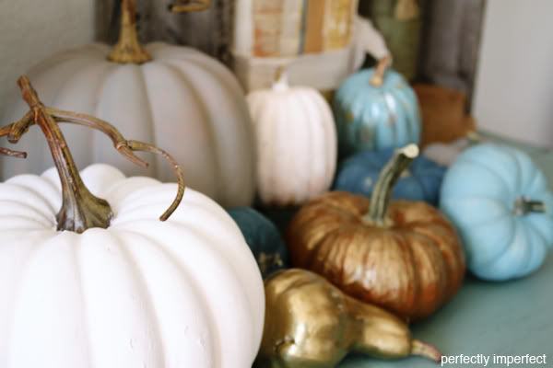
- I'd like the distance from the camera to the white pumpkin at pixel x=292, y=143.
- 59.7 cm
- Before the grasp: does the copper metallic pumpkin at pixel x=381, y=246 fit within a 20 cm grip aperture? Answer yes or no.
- yes
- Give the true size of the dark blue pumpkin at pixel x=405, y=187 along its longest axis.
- 7.3 cm
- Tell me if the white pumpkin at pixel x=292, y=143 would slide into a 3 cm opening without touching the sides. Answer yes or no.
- no
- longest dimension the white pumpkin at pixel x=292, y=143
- 9.3 cm
